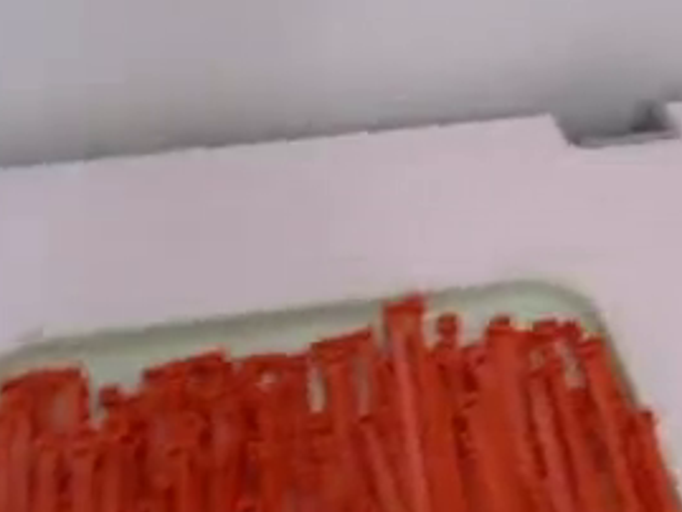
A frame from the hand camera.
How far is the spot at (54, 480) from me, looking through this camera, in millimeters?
363 millimeters
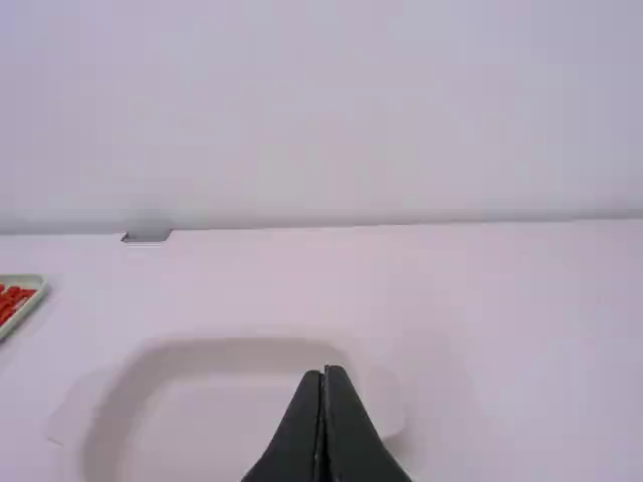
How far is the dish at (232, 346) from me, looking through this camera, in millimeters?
338 millimeters
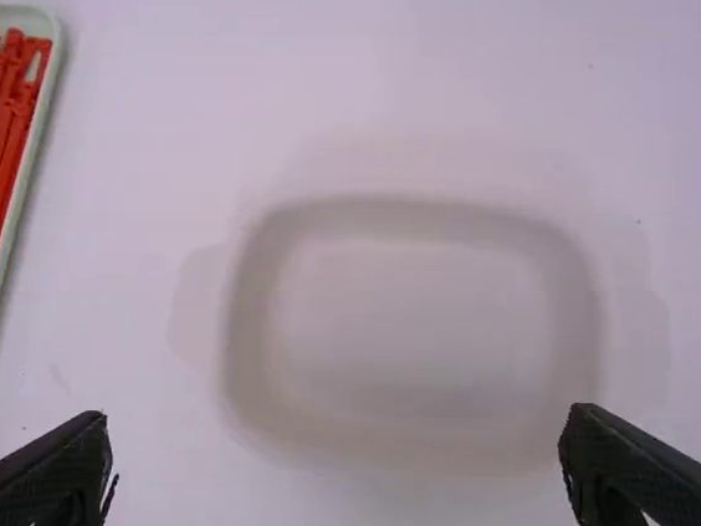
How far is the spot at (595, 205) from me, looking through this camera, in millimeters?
288 millimeters
